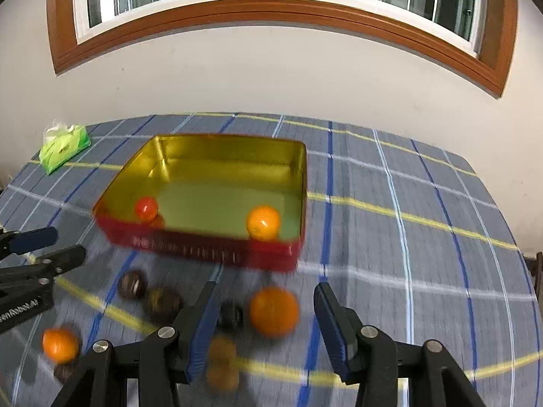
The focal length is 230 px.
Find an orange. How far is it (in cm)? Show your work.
Location: (273, 308)
Opposite edges: (249, 312), (299, 312)
Size in pixels = 299 − 249 = 50 px
True size ≈ 4.0 cm
Depth = focal length × true size ÷ size in pixels = 230 × 4.0 ÷ 50 = 18.4 cm
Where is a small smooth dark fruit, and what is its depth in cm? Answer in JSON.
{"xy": [132, 282], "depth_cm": 18.7}
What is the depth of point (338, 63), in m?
0.448
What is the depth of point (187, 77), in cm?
52.1
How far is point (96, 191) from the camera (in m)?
0.302
